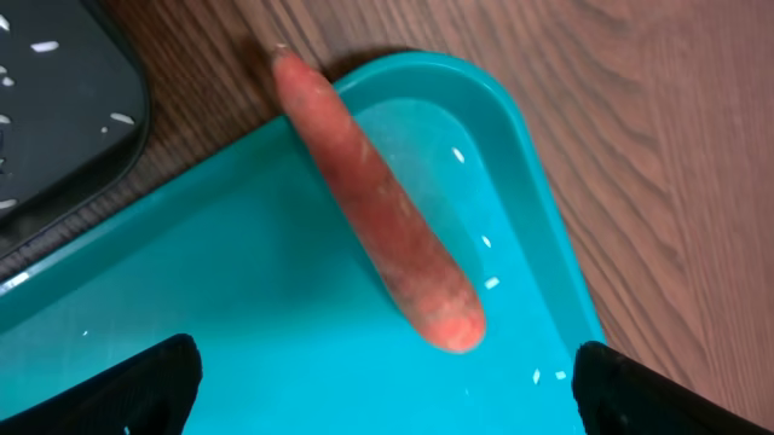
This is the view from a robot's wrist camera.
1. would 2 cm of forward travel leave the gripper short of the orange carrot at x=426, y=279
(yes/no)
Yes.
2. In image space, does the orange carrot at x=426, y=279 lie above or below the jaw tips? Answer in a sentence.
In the photo, the orange carrot at x=426, y=279 is above the jaw tips.
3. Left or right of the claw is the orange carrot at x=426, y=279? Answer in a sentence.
The orange carrot at x=426, y=279 lies to the gripper's right.
